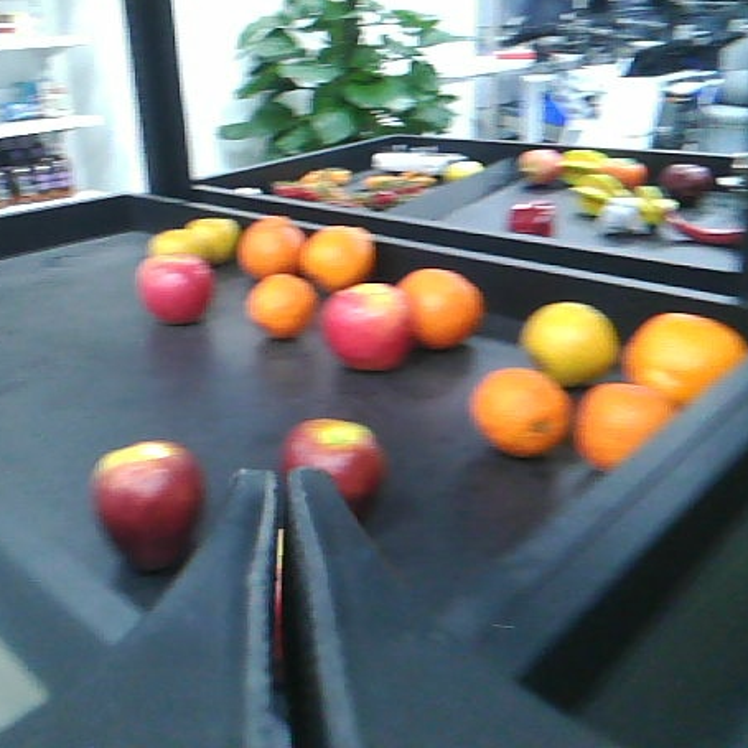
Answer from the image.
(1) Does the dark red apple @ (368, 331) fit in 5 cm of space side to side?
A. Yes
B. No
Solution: B. No
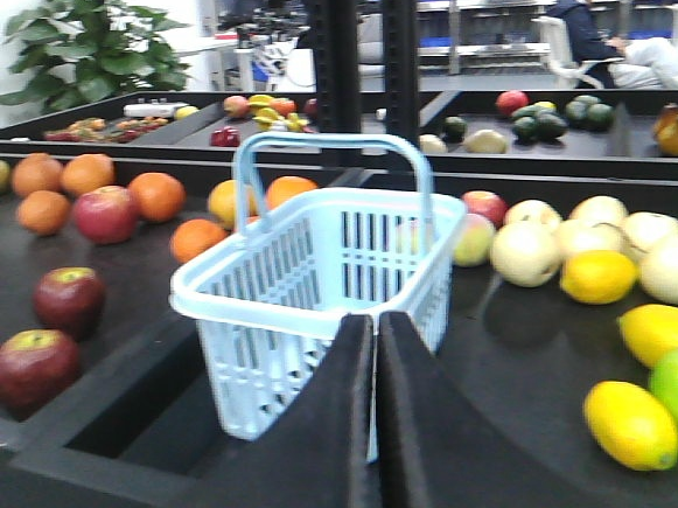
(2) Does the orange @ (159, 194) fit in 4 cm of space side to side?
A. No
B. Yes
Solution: A. No
